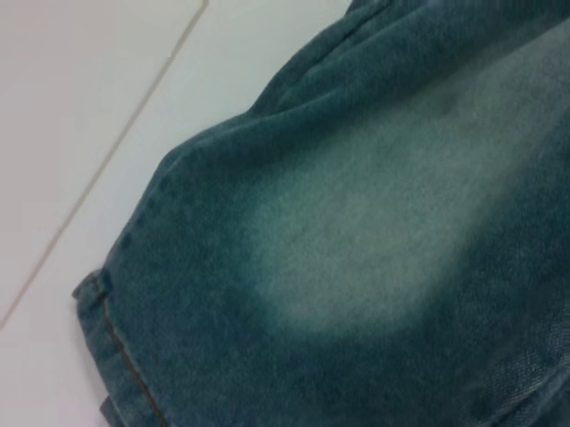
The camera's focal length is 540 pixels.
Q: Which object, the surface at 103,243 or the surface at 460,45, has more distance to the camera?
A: That's the surface at 103,243.
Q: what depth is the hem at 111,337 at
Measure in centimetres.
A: Close to 27.0 cm.
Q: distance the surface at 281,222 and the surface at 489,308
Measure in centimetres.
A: 10.0 cm
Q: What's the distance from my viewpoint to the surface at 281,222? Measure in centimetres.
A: It's about 26.1 cm away.
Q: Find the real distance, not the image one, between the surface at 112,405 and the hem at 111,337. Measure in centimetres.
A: Best guess: 3.2 cm.
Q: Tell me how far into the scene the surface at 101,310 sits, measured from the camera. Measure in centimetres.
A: The surface at 101,310 sits about 27.8 cm away.
